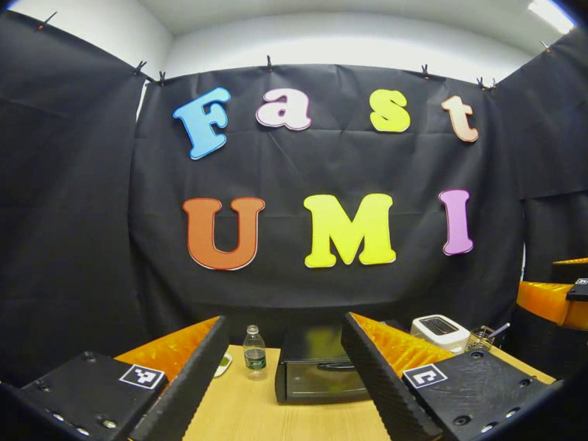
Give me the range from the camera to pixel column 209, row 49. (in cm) Roughly 118.1 cm from the viewpoint.
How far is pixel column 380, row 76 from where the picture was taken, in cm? It's roughly 89.9 cm from the lens.
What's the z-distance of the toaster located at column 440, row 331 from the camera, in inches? Maybe 20.8 in.
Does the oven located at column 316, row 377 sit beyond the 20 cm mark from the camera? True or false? True
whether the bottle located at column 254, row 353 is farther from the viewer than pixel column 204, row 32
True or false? False
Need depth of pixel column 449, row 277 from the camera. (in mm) It's roughly 829 mm from the lens.
